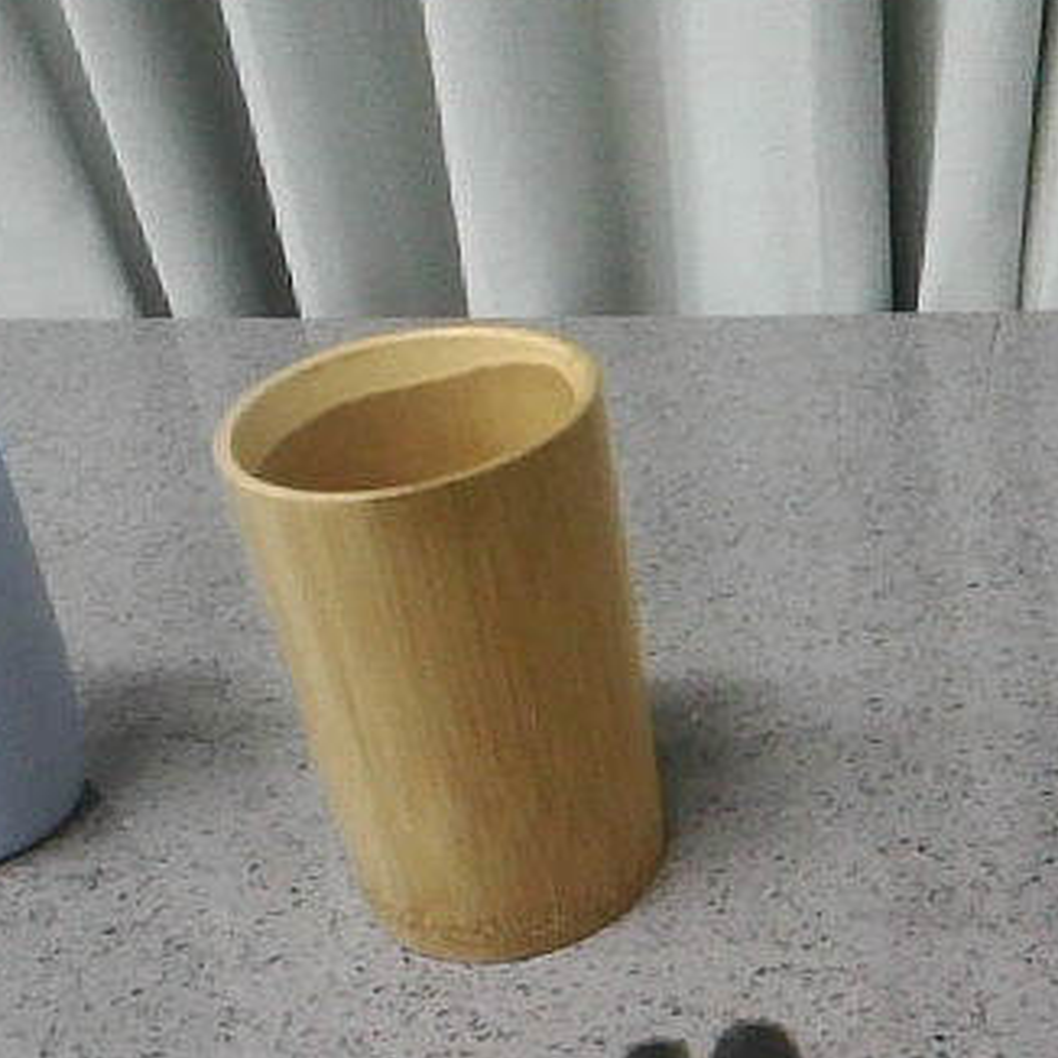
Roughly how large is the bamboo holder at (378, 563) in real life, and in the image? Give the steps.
True size ≈ 14.7 cm
Opposite edges: (395, 336), (493, 958)
Size in pixels = √((493 − 395)² + (958 − 336)²) = 630 px
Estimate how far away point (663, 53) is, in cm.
65.4
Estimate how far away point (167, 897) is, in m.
0.41
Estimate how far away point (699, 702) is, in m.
0.46
